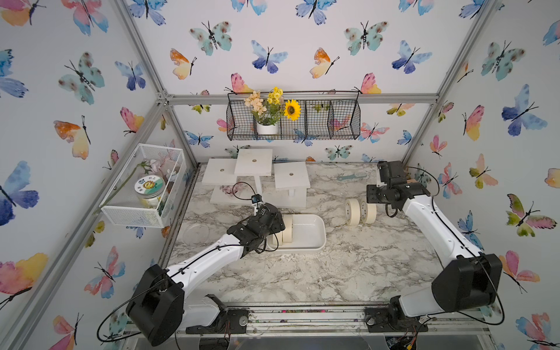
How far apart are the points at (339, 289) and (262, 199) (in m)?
0.446
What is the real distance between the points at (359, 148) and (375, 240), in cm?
49.7
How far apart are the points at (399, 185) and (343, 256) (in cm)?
43.6
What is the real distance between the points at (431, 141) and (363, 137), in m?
0.307
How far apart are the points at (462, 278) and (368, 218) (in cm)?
51.9
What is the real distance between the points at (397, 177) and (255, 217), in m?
0.430
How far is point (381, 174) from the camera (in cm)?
68.1
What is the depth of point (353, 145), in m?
1.185
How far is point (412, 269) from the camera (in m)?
0.870
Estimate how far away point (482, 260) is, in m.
0.439
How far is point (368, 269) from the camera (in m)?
0.868
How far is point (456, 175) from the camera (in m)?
0.883
